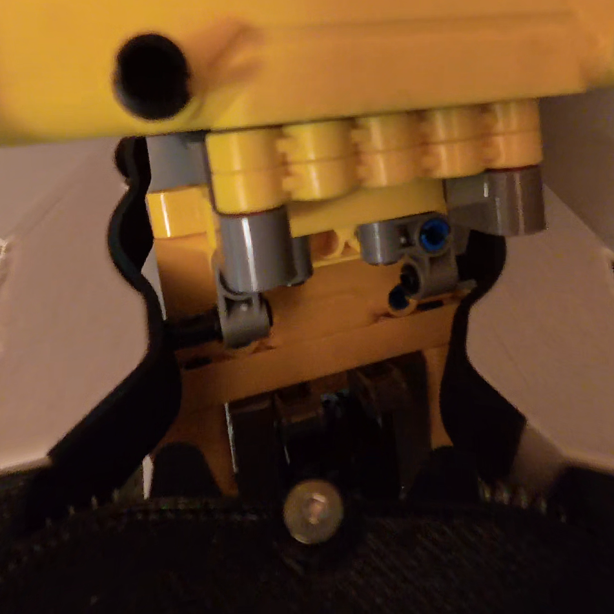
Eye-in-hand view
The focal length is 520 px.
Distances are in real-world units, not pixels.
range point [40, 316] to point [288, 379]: 4.2 cm
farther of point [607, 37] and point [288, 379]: point [288, 379]
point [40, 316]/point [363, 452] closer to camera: point [40, 316]
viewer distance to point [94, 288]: 8.5 cm
